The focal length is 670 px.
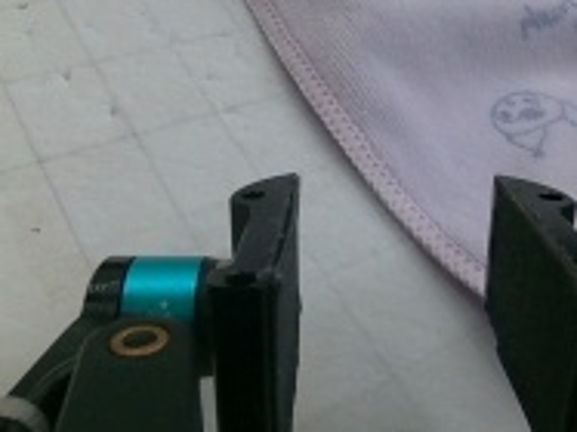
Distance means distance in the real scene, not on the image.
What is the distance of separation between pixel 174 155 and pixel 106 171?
0.015m

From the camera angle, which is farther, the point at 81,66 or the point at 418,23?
the point at 418,23

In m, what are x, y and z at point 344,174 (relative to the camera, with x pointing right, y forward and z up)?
(0.013, 0.151, 0.010)

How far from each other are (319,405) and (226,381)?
0.163ft

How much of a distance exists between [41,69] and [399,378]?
0.102 metres

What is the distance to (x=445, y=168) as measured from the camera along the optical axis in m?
0.156

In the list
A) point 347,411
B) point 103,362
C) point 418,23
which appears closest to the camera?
point 103,362

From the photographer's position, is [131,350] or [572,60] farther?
[572,60]

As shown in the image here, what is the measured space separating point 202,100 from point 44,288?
0.188 feet

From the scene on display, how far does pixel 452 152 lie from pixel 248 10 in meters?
0.066

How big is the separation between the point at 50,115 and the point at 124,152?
0.018m

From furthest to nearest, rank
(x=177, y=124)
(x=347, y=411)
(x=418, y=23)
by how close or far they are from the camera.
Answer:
(x=418, y=23), (x=177, y=124), (x=347, y=411)

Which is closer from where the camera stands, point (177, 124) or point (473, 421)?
point (473, 421)

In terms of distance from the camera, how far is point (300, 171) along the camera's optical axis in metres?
0.149

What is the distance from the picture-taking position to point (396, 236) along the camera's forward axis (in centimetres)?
14.3

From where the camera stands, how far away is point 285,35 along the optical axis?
0.563ft

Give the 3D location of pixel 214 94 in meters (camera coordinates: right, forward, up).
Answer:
(-0.017, 0.158, 0.029)

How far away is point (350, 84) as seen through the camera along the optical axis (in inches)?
6.44

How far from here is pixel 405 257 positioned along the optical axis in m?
0.141

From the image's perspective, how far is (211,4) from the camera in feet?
0.580

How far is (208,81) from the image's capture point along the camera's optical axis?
0.524ft

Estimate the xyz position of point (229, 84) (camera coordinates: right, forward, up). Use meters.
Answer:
(-0.014, 0.161, 0.031)

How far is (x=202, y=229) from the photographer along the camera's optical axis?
13.5 cm
